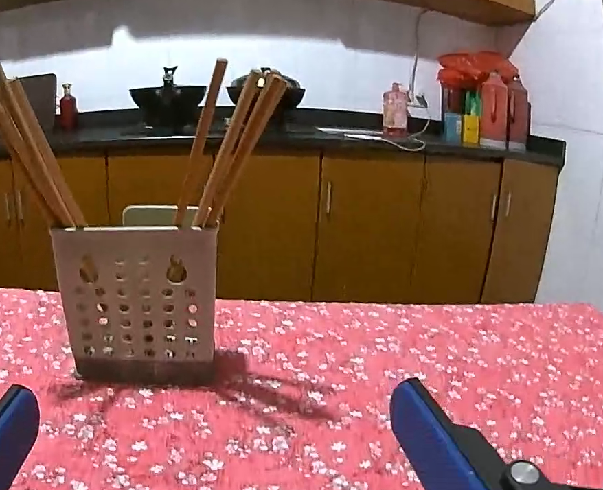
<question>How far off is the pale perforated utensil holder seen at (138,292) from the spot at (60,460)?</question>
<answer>0.15 metres</answer>
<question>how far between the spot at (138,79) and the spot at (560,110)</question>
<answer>2.02 metres</answer>
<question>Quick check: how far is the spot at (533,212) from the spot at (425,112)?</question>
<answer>0.77 metres</answer>
